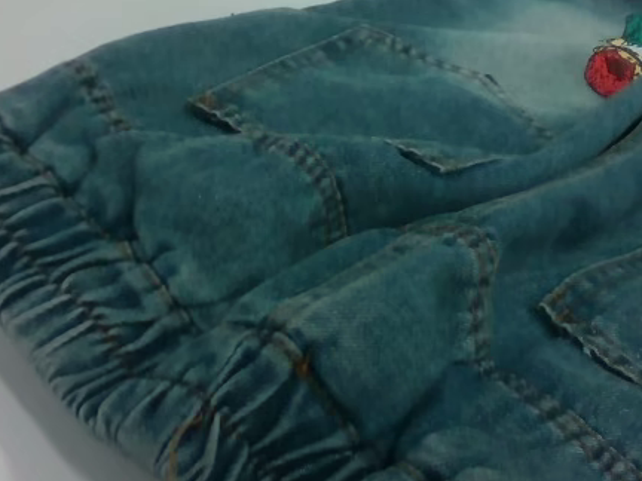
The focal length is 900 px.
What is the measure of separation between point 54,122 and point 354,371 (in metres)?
0.142

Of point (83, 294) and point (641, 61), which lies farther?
point (641, 61)

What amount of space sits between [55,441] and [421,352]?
104mm

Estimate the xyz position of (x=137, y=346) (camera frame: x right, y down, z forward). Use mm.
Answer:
(-51, 29, 248)

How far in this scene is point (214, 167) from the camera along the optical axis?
0.293 m

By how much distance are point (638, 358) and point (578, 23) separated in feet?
0.910

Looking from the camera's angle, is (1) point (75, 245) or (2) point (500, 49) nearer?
(1) point (75, 245)

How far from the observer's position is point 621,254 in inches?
13.03

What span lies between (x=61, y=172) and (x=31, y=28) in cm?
13.7

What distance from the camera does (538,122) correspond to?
0.410 meters

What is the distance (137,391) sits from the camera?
236 millimetres

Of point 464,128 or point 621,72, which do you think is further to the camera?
point 621,72

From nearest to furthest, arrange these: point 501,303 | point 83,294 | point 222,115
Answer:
point 83,294, point 501,303, point 222,115

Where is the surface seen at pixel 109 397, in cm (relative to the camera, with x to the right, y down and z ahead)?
(-5.6, 4.1, 23.6)

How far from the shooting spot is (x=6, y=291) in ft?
0.843

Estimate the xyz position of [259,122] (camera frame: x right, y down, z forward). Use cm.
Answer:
(-2.4, -4.7, 35.9)

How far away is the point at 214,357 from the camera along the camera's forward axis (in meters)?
0.241

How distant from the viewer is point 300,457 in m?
0.228

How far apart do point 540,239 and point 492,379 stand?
71 mm

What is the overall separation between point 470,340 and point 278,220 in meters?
0.069

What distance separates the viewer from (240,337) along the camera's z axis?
244 millimetres

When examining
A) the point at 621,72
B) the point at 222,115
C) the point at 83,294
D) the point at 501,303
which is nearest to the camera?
the point at 83,294

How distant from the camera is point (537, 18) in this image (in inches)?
19.84
